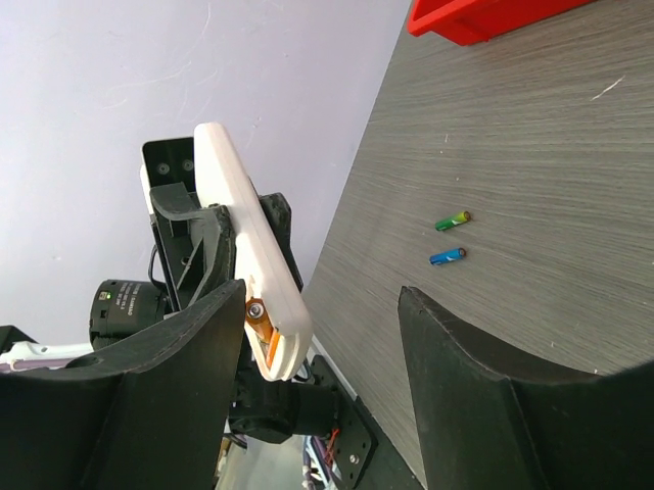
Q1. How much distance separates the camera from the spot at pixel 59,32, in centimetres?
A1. 56.4 cm

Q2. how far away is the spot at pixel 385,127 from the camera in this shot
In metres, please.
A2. 0.625 m

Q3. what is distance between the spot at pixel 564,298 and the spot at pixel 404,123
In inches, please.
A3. 14.3 in

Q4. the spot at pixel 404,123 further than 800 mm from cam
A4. No

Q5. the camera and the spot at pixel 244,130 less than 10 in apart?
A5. No

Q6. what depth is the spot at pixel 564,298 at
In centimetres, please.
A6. 29.2 cm

